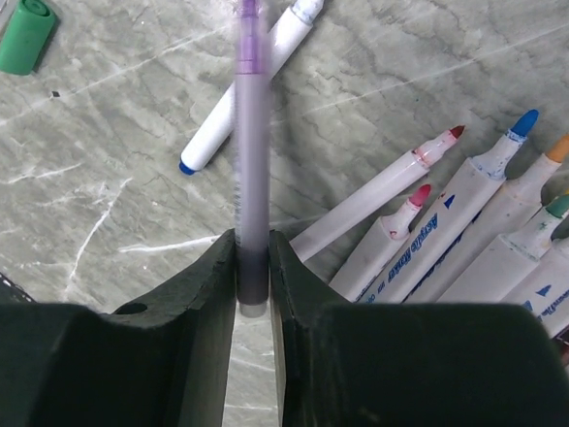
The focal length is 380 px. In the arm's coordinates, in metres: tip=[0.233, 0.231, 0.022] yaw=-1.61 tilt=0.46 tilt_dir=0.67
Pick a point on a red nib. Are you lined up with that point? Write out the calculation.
Red nib: at (417, 199)
Spot straight below the gripper: (261, 223)
Error right in the picture: about 0.056 m
Error up in the picture: about 0.026 m
Picture right, in the arm's axes = (cos(yaw), sin(yaw)) = (cos(-1.61), sin(-1.61)) = (-0.039, -0.999)
Picture up, in the arm's axes = (-sin(yaw), cos(yaw)) = (0.999, -0.039)
Move = error right * picture right + error up * picture up = 0.056 * (-0.039, -0.999) + 0.026 * (0.999, -0.039) = (0.024, -0.057) m
Target = tip + move = (0.233, 0.231) + (0.024, -0.057) = (0.257, 0.174) m
Distance to move = sqrt(0.024^2 + (-0.057)^2) = 0.062 m
Lined up (within 0.02 m)? 0.062 >= 0.02, so no
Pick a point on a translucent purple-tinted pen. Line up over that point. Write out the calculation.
Translucent purple-tinted pen: at (251, 78)
Spot straight below the gripper: (261, 223)
Error right in the picture: about 0.003 m
Error up in the picture: about 0.062 m
Picture right, in the arm's axes = (cos(yaw), sin(yaw)) = (cos(-1.61), sin(-1.61)) = (-0.039, -0.999)
Picture up, in the arm's axes = (-sin(yaw), cos(yaw)) = (0.999, -0.039)
Move = error right * picture right + error up * picture up = 0.003 * (-0.039, -0.999) + 0.062 * (0.999, -0.039) = (0.062, -0.005) m
Target = tip + move = (0.233, 0.231) + (0.062, -0.005) = (0.295, 0.226) m
Distance to move = sqrt(0.062^2 + (-0.005)^2) = 0.062 m
Already lined up (within 0.02 m)? 0.062 >= 0.02, so no
